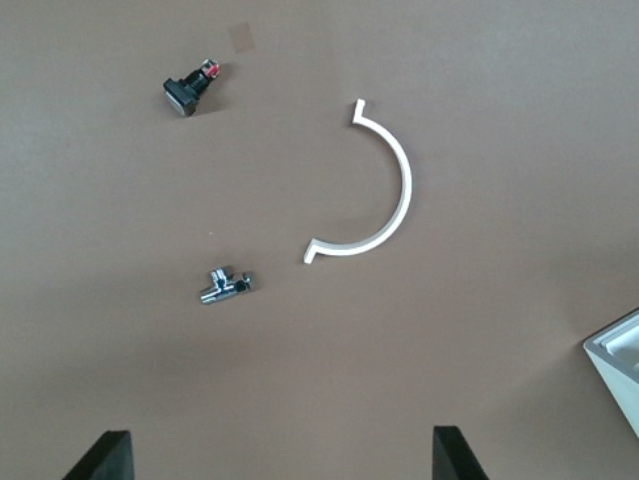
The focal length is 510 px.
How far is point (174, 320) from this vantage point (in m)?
0.626

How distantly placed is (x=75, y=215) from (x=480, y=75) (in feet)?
1.629

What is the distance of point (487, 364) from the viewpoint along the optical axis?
637 millimetres

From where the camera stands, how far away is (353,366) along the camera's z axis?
0.637 meters

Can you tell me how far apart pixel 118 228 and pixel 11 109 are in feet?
0.585

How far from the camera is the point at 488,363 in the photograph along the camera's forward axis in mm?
637

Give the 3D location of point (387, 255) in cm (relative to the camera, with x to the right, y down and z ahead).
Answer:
(8.1, 1.9, 61.2)

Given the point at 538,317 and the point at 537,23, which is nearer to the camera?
the point at 537,23

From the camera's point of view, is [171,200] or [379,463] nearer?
[171,200]

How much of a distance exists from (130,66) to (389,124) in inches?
11.78

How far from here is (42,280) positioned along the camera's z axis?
61.6 cm

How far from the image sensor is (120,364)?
2.090 feet

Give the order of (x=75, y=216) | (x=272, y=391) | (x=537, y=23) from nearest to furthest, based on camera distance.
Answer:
(x=537, y=23), (x=75, y=216), (x=272, y=391)

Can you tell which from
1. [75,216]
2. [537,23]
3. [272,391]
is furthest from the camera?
[272,391]

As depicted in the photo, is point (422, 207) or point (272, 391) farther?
point (272, 391)

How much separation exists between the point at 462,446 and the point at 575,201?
1.788 ft

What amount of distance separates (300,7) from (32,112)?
0.327 metres

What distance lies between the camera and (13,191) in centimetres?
59.6

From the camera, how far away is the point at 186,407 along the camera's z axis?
64.7cm

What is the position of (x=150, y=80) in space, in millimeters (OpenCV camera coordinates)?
(-191, -179, 574)

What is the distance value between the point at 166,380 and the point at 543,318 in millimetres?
478

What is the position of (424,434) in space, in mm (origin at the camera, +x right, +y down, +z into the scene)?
(135, 252, 654)

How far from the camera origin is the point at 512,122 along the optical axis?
0.585 metres
